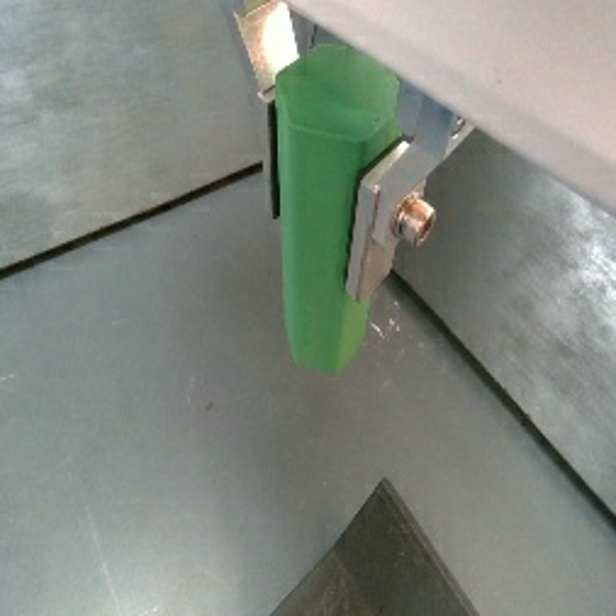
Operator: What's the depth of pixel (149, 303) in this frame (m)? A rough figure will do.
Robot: about 0.28 m
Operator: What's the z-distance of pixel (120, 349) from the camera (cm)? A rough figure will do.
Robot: about 25 cm
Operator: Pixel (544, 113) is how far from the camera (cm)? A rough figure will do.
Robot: about 6 cm
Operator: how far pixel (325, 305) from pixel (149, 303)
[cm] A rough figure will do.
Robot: about 17 cm
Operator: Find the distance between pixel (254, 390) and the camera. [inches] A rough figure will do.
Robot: about 10 in
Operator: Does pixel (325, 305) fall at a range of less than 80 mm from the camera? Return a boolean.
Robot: false
